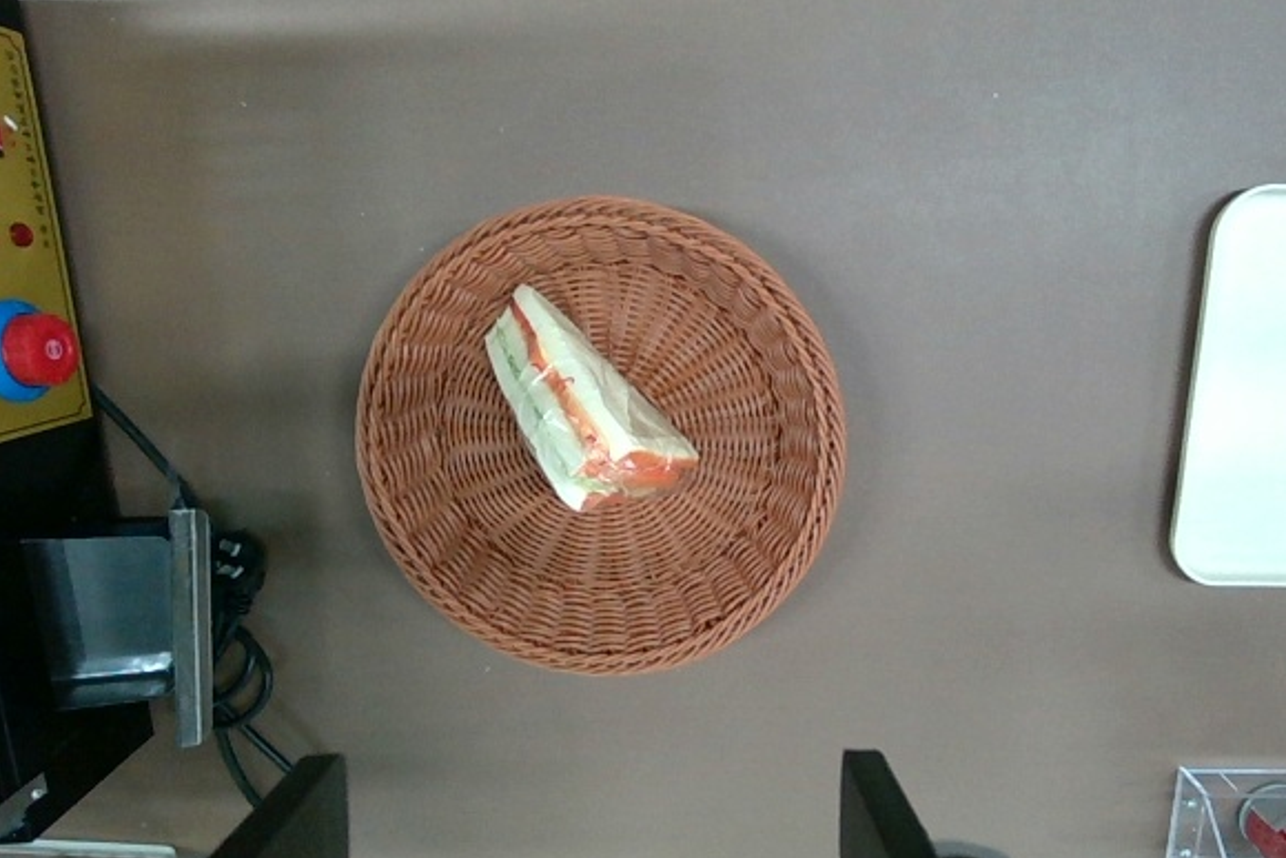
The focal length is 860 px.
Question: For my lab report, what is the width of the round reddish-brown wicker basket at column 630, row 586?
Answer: 11.4 inches

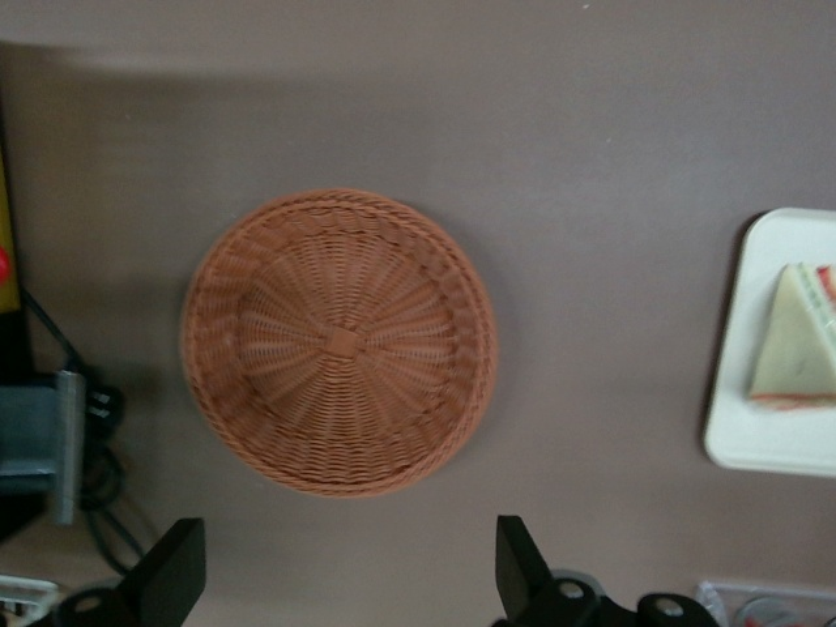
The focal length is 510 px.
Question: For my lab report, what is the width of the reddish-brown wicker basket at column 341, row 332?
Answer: 11.4 inches

